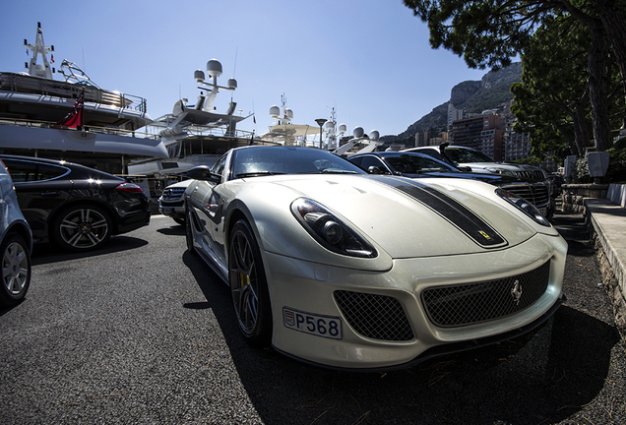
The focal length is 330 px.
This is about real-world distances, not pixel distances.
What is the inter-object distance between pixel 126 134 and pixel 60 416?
19.9 metres

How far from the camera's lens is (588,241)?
453cm

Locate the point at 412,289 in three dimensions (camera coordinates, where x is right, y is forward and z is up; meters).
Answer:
(0.39, 1.30, -0.30)

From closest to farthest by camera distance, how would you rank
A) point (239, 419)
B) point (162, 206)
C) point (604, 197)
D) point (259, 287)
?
point (239, 419) < point (259, 287) < point (162, 206) < point (604, 197)

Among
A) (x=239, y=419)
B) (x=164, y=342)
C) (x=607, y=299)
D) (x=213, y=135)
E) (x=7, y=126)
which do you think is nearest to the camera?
(x=239, y=419)

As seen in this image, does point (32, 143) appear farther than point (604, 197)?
Yes

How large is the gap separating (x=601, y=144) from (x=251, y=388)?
11.9 metres

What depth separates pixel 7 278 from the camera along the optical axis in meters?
2.46

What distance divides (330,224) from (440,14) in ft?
36.1

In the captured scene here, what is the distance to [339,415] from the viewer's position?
1.30 metres

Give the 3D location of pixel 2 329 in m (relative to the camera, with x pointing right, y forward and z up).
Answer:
(-2.01, 2.15, -0.75)

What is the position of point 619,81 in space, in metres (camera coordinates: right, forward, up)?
(16.36, 17.72, 7.01)

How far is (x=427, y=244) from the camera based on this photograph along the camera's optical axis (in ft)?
4.92

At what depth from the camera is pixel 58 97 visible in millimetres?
16531

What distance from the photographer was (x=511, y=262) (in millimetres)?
1490

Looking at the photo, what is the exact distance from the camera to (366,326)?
1327 mm

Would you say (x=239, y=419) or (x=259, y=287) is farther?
(x=259, y=287)

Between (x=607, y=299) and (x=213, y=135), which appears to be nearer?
(x=607, y=299)

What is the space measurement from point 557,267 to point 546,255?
5.6 inches

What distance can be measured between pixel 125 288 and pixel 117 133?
17188 millimetres

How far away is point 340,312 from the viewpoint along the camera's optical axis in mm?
1332

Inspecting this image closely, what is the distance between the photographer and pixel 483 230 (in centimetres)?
170

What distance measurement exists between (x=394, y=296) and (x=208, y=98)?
28095 mm
